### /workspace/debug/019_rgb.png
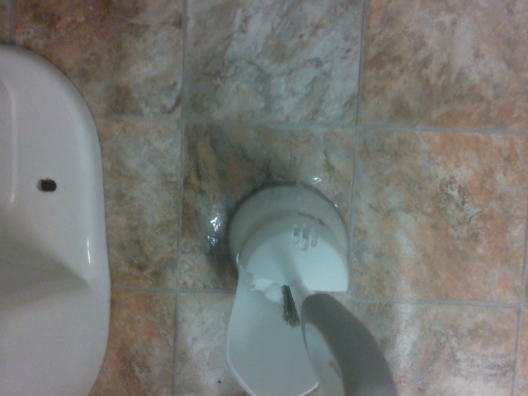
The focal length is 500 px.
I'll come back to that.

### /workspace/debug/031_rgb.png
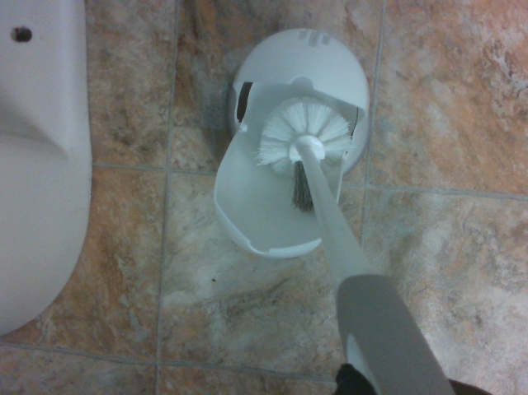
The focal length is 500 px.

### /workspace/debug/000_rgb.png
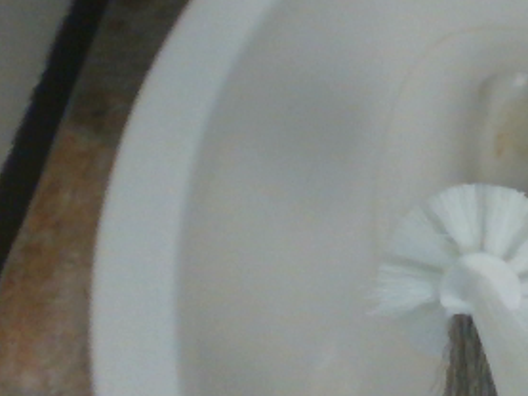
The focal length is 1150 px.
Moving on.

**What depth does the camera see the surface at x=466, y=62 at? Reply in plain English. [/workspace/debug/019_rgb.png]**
The distance from the camera to the surface at x=466, y=62 is 539 mm.

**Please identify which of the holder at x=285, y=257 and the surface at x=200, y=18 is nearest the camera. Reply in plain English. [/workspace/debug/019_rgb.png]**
Comparing the holder at x=285, y=257 with the surface at x=200, y=18, the nearer to the camera is the holder at x=285, y=257.

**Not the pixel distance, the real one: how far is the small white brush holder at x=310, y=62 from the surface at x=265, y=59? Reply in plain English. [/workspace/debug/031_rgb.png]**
The straight-line distance between the small white brush holder at x=310, y=62 and the surface at x=265, y=59 is 28 mm.

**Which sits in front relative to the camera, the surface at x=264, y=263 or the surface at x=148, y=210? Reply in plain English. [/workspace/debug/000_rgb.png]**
The nearer to the camera, of the surface at x=264, y=263 and the surface at x=148, y=210, is the surface at x=148, y=210.

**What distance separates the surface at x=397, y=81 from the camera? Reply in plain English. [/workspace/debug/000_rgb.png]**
The surface at x=397, y=81 is at a depth of 673 mm.

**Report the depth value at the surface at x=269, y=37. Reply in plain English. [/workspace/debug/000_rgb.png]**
From the lens, the surface at x=269, y=37 is about 561 mm away.

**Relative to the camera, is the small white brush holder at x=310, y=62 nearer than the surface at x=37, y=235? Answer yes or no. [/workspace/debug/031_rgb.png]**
yes

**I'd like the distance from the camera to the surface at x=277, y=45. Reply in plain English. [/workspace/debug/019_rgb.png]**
The surface at x=277, y=45 appears at a camera distance of 541 mm.

